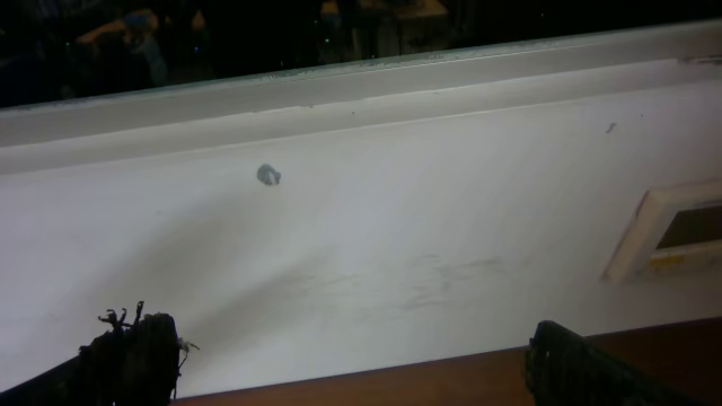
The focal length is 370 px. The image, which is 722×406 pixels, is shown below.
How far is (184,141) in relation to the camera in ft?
0.867

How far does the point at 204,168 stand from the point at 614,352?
56.0 centimetres

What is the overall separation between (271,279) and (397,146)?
0.605ft

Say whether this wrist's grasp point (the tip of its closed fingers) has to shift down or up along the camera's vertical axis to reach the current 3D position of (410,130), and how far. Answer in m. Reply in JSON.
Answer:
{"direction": "up", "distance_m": 0.089}

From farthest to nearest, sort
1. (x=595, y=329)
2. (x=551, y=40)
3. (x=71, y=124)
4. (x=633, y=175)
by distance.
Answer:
(x=595, y=329) → (x=633, y=175) → (x=551, y=40) → (x=71, y=124)

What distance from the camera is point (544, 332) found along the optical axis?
0.293 feet

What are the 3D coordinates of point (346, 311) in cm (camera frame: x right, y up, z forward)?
(-1.2, -12.2, 40.9)

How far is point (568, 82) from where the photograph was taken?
0.270 m

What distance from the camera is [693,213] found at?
0.341 metres

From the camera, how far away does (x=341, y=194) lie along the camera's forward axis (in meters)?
0.305

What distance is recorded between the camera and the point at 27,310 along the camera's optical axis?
1.159ft

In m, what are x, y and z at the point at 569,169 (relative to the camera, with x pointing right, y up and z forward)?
(0.182, 0.028, 0.314)

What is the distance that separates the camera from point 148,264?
1.086 feet

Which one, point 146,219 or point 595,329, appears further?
point 595,329

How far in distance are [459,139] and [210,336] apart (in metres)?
0.342

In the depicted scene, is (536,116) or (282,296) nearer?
(536,116)

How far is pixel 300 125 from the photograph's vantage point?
0.876 feet

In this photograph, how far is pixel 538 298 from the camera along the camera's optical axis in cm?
43.5

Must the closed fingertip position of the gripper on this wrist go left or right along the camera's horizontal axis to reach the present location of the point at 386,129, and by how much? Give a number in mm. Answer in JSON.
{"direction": "right", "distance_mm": 21}

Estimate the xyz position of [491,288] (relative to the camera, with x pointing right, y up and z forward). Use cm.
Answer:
(15.0, -9.7, 41.1)

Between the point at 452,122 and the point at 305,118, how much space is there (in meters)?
0.110

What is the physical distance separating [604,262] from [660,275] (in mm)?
63

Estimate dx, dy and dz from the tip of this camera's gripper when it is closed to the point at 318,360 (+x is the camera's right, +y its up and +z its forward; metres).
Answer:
(-0.050, -0.168, 0.374)

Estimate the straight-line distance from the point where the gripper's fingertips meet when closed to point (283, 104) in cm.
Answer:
20.6

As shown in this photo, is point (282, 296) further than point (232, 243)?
Yes

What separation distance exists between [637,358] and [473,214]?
36.2 centimetres

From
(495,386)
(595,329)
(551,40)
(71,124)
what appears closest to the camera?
(71,124)
